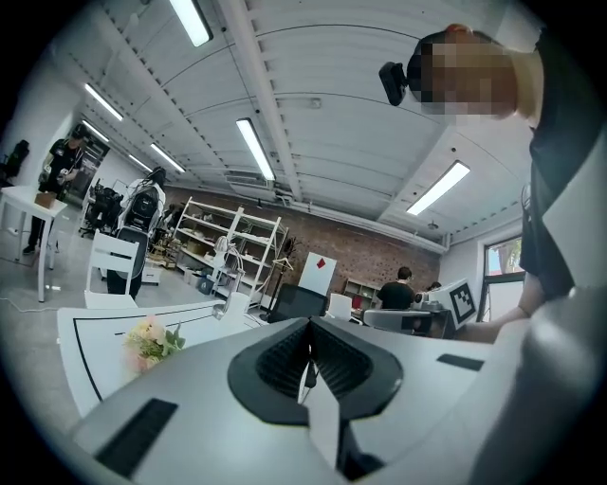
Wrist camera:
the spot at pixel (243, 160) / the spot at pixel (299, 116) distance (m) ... 1.8
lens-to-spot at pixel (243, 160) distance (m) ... 2.7
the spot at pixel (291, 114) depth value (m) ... 1.4
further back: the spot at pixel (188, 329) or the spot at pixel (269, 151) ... spot at pixel (269, 151)
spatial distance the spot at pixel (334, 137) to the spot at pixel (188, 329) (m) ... 2.3
